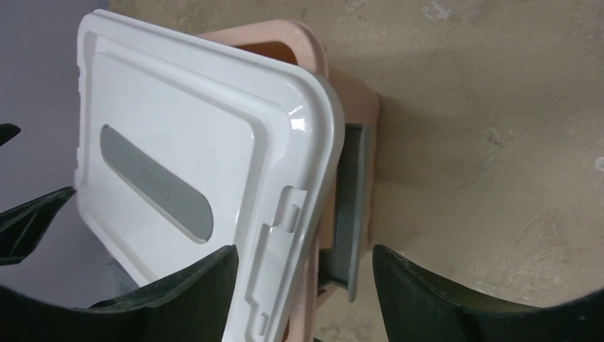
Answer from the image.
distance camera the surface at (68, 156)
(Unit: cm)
59.1 centimetres
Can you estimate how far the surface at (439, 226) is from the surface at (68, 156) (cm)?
66.6 centimetres
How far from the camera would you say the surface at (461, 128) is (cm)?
25.2 centimetres
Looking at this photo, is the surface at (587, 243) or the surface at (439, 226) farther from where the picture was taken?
the surface at (439, 226)
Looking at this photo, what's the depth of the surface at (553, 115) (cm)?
21.7 centimetres
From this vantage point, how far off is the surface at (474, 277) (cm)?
25.9 centimetres
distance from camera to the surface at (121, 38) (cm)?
24.0 centimetres
